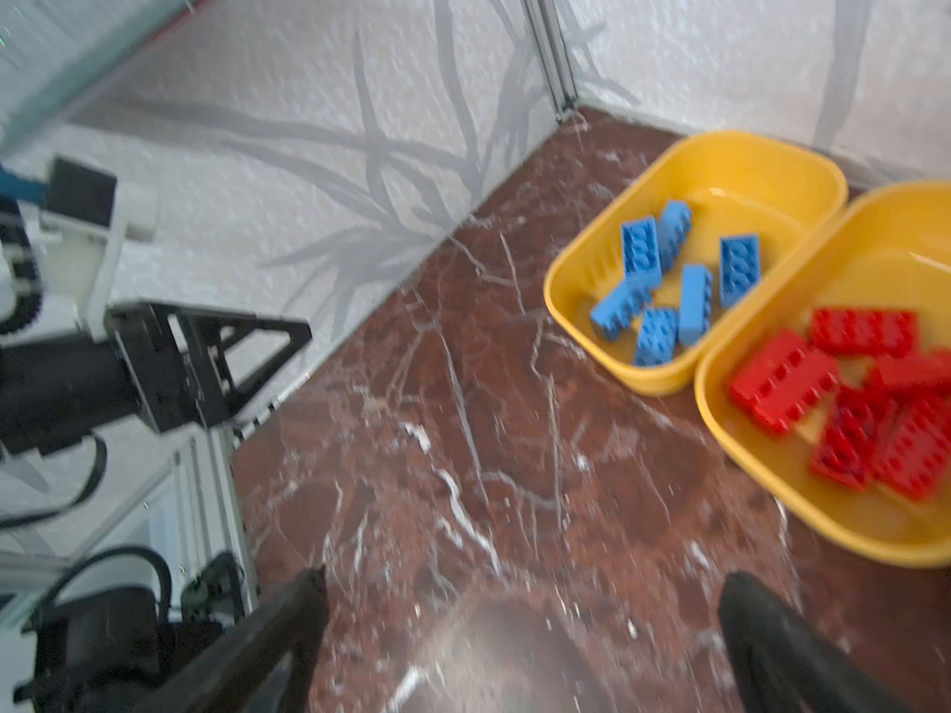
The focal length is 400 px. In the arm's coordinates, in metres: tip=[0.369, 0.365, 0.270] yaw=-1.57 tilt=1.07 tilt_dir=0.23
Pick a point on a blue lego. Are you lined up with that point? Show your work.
Blue lego: at (696, 295)
Going straight down, the gripper lands at: (644, 615)
Gap right in the picture ≈ 0.089 m
Gap up in the picture ≈ 0.227 m
Picture right, in the arm's axes = (cos(yaw), sin(yaw)) = (cos(-1.57), sin(-1.57)) = (0.001, -1.000)
Picture up, in the arm's axes = (-sin(yaw), cos(yaw)) = (1.000, 0.001)
Move = gap right × picture right + gap up × picture up = 0.089 × (0.001, -1.000) + 0.227 × (1.000, 0.001) = (0.227, -0.089) m
Target = tip + move = (0.369, 0.365) + (0.227, -0.089) = (0.596, 0.276) m
Distance to move = √(0.227² + (-0.089)²) = 0.244 m
Lined up (within 0.02 m)? 0.244 ≥ 0.02, so no
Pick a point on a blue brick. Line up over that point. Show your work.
Blue brick: at (740, 268)
Going straight down, the gripper lands at: (644, 615)
Gap right in the picture ≈ 0.132 m
Gap up in the picture ≈ 0.253 m
Picture right, in the arm's axes = (cos(yaw), sin(yaw)) = (cos(-1.57), sin(-1.57)) = (0.001, -1.000)
Picture up, in the arm's axes = (-sin(yaw), cos(yaw)) = (1.000, 0.001)
Move = gap right × picture right + gap up × picture up = 0.132 × (0.001, -1.000) + 0.253 × (1.000, 0.001) = (0.253, -0.132) m
Target = tip + move = (0.369, 0.365) + (0.253, -0.132) = (0.622, 0.233) m
Distance to move = √(0.253² + (-0.132)²) = 0.285 m
Lined up before the move (within 0.02 m)? 0.285 ≥ 0.02, so no
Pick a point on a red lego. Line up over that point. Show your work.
Red lego: at (847, 330)
Going straight down, the gripper lands at: (644, 615)
Gap right in the picture ≈ 0.184 m
Gap up in the picture ≈ 0.172 m
Picture right, in the arm's axes = (cos(yaw), sin(yaw)) = (cos(-1.57), sin(-1.57)) = (0.001, -1.000)
Picture up, in the arm's axes = (-sin(yaw), cos(yaw)) = (1.000, 0.001)
Move = gap right × picture right + gap up × picture up = 0.184 × (0.001, -1.000) + 0.172 × (1.000, 0.001) = (0.172, -0.184) m
Target = tip + move = (0.369, 0.365) + (0.172, -0.184) = (0.541, 0.181) m
Distance to move = √(0.172² + (-0.184)²) = 0.252 m
Lined up before the move (within 0.02 m)? 0.252 ≥ 0.02, so no
